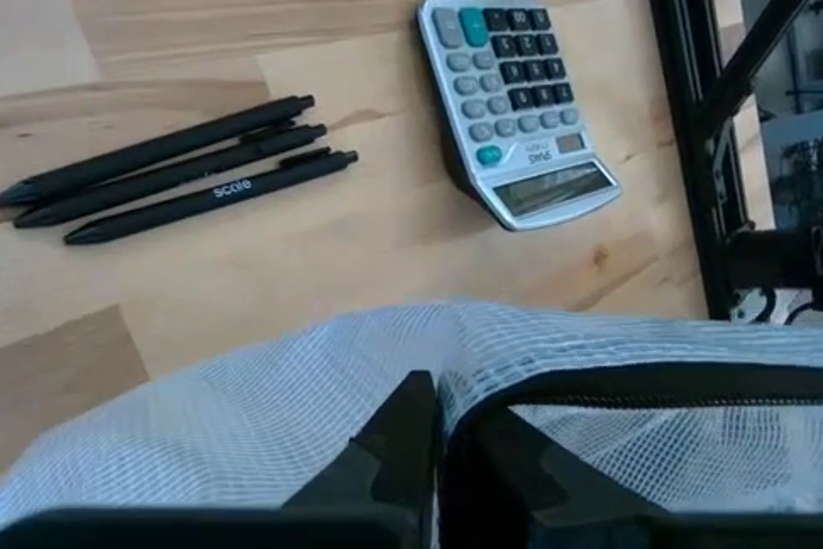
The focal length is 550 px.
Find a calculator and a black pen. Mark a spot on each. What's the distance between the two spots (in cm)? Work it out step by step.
Calculator: pixel (527, 168), depth ≈ 33.2 cm
Black pen: pixel (309, 166), depth ≈ 27.3 cm
Gap across the image ≈ 12.4 cm
Depth gap = 33.2 - 27.3 = 5.9 cm
Total distance = sqrt(gap across the image^2 + depth gap^2) = sqrt(12.4^2 + 5.9^2) = 13.7 cm
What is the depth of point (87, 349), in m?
0.221
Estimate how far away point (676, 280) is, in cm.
49.4
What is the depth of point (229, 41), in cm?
25.4
